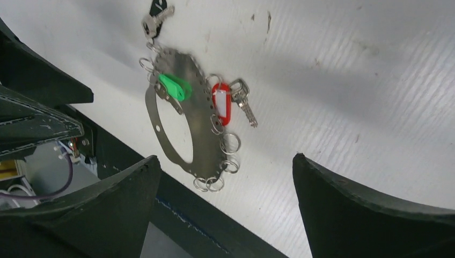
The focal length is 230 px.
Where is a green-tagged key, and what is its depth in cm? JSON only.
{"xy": [177, 86], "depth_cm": 27.0}
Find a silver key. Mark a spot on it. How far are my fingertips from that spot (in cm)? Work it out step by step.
Where the fingertips would meet: at (225, 158), depth ≈ 14.9 cm
Silver key: at (161, 92), depth ≈ 29.7 cm
Forward = object depth - fingertip depth = 29.7 - 14.9 = 14.8 cm
Right of the fingertips ≈ -8.4 cm
Down from the fingertips ≈ -6.7 cm
Total distance = sqrt(forward^2 + right^2 + down^2) = sqrt(14.8^2 + (-8.4)^2 + (-6.7)^2) = 18.3 cm
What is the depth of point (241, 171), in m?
0.273
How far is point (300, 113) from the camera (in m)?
0.217
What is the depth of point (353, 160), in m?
0.204
